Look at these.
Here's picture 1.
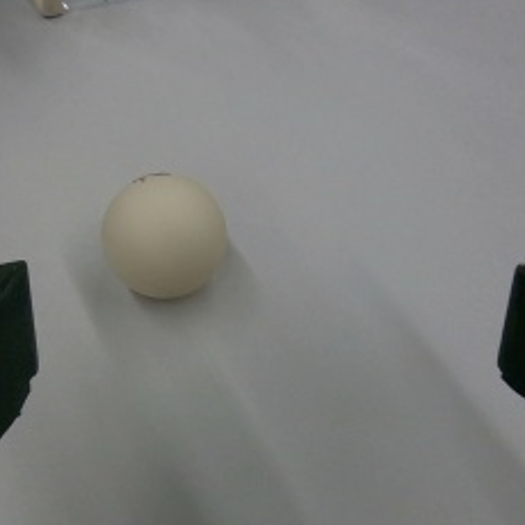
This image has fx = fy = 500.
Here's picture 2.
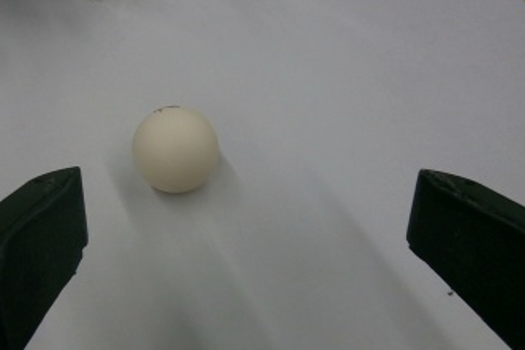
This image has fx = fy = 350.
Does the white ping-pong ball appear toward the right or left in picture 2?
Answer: Left.
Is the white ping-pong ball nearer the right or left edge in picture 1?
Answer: Left.
